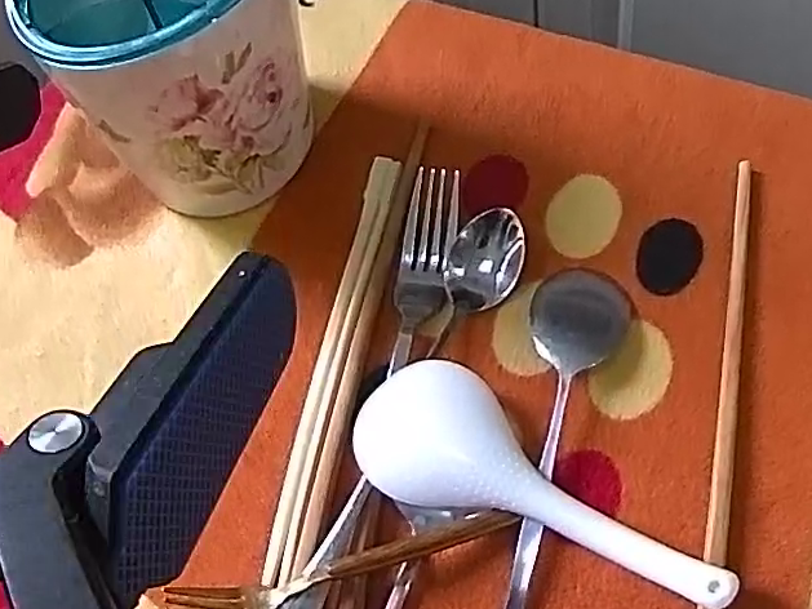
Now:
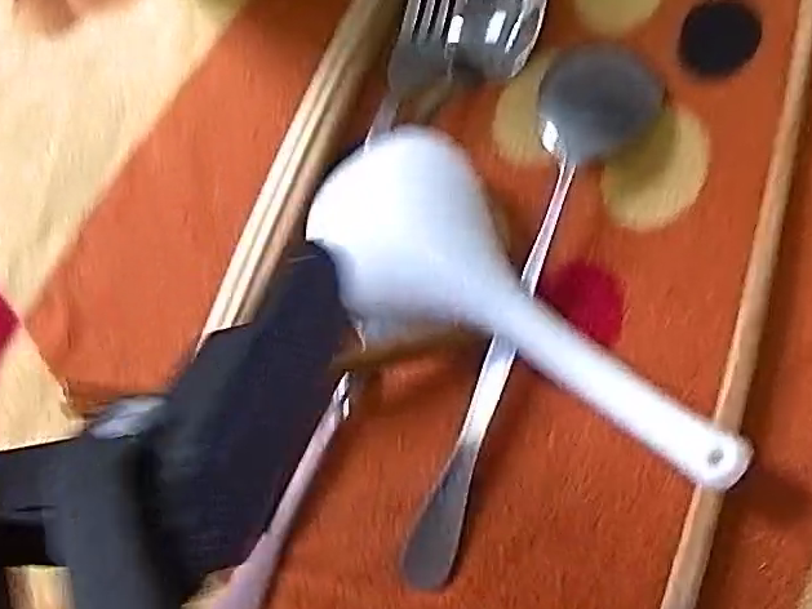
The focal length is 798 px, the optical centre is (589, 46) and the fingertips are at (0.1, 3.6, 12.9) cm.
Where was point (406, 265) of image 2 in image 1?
[443, 467]
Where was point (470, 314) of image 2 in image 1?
[502, 501]
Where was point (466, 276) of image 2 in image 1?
[494, 471]
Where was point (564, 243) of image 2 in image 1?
[567, 438]
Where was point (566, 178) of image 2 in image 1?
[565, 388]
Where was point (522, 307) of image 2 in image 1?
[542, 491]
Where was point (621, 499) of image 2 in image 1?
out of view
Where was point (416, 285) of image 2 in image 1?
[453, 483]
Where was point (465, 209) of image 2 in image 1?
[484, 418]
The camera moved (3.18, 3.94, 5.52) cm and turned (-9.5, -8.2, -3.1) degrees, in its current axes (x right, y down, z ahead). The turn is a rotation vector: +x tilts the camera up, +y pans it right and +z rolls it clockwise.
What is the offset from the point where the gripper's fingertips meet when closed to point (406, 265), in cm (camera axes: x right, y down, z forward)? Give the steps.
Same point in image 1: (443, 467)
Lens distortion: too large to triangulate
Estimated depth ~ 20.5 cm
Right of the camera ~ -4.9 cm
Down from the camera ~ 5.9 cm
From the fingertips = (right, down, depth) - fingertips = (-4.9, 5.9, 20.5) - (0.1, 3.6, 12.9) = (-5.0, 2.3, 7.6) cm
Between the fingers? no
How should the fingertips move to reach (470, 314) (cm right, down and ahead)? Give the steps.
Same point in image 1: (502, 501)
Lens distortion: noticeable, but triangulation still works here
With the camera's turn undone = (502, 501) rotated by (9.5, 8.2, 3.1) degrees = (600, 335)
Disparity in x = 600 - 470 = 130 px
Pixels from centre = 600 - 589 = 11 px
Depth = (focal length * move right - pixels from centre * move ahead) / disparity = (798 * 3.18 - 11 * 5.52) / 130 = (2537.64 - 60.72) / 130 = 2476.92 / 130 = 19.1 cm
Right of the camera ~ -3.0 cm
Down from the camera ~ 6.7 cm
From the fingertips = (right, down, depth) - fingertips = (-3.0, 6.7, 19.1) - (0.1, 3.6, 12.9) = (-3.1, 3.1, 6.2) cm
Between the fingers? no
